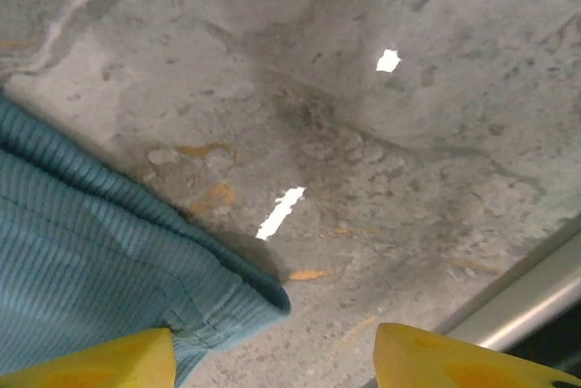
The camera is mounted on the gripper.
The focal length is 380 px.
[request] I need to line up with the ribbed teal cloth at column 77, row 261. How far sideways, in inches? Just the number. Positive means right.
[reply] -1.7
